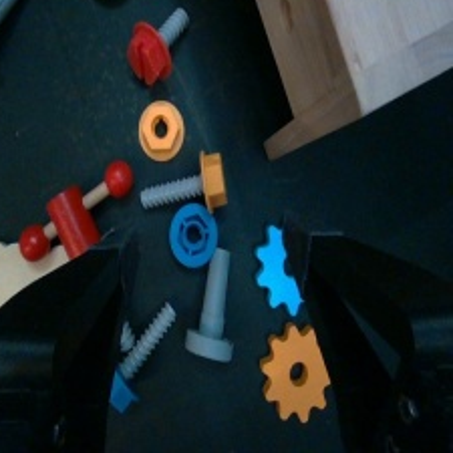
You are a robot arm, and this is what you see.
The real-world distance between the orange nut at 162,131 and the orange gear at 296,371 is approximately 7 in.
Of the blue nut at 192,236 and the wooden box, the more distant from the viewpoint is the blue nut.
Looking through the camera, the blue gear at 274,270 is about 9 in away.
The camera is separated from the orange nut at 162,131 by 10 in.
